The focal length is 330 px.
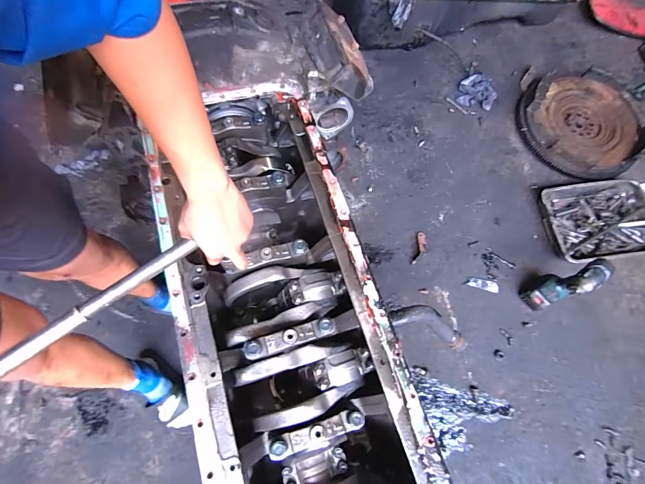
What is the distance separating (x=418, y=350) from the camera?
111.4 centimetres

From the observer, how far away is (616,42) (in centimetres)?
160.2

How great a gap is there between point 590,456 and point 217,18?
155.6 centimetres

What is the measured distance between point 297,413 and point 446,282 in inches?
31.72

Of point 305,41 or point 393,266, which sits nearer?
point 305,41

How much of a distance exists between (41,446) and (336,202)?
1.169 m

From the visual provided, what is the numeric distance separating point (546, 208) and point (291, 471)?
3.985 feet

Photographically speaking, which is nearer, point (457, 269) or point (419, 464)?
point (419, 464)

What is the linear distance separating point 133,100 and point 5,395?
48.97 inches

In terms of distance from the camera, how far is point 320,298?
0.660 metres

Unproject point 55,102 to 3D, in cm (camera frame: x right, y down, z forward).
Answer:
(-48.7, -25.5, 61.0)

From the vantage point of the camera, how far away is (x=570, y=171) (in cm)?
131.5

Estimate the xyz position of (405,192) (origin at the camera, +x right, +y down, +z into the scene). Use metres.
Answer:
(0.324, -0.193, 1.302)

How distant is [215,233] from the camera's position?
437mm

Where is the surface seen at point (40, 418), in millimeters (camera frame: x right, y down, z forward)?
(-872, 546, 1035)

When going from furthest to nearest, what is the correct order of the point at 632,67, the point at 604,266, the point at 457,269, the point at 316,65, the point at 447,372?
the point at 632,67 > the point at 457,269 > the point at 447,372 > the point at 604,266 > the point at 316,65

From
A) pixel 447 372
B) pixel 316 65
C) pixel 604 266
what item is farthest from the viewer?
pixel 447 372

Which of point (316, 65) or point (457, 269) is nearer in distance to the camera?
point (316, 65)

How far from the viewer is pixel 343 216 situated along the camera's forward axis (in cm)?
68.3

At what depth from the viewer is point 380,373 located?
22.87 inches

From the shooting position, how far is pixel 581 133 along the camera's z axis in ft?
4.574

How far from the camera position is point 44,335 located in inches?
16.34

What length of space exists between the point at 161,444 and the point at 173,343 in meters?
0.294
